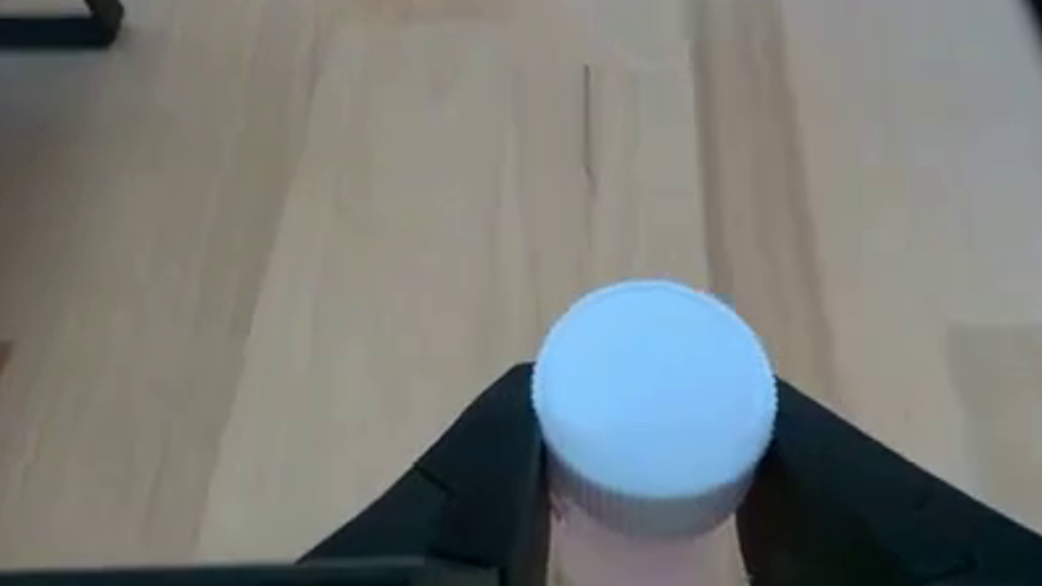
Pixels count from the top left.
Determine whether the white cap @ (652, 376) is narrower than 1 centimetre. -> no
Let me know the depth of the white cap @ (652, 376). In cm, please. No need to be exact. Write numbers in words. -> nine centimetres
